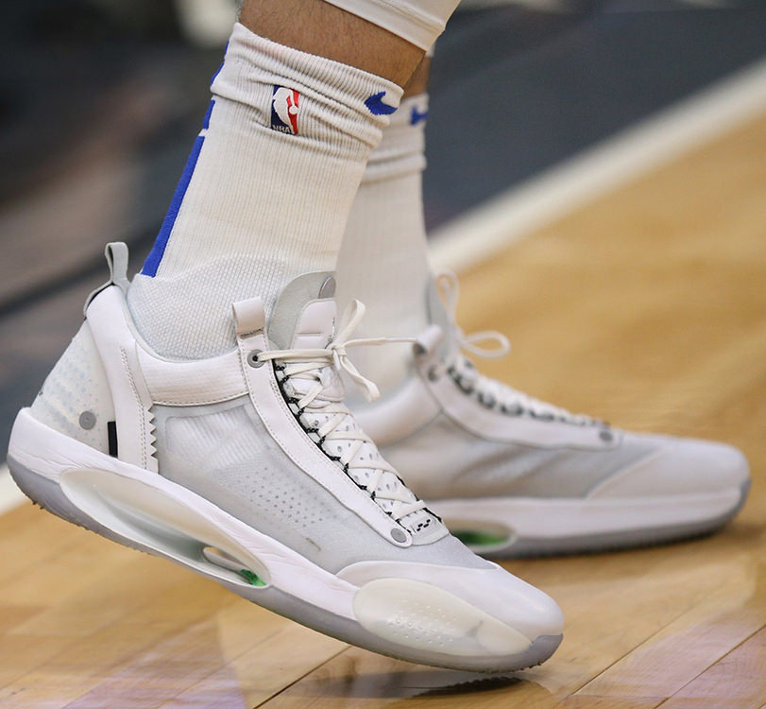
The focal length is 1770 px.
real length of the shoe toe box at (457, 603): 124 mm
breadth of the white crew sock at (259, 191): 93 mm
physical length of the shoe midsole at (258, 553): 307 mm
estimated depth of the white crew sock at (259, 191): 968 mm
the white basketball shoe at (264, 482) size along longest axis: 314 mm
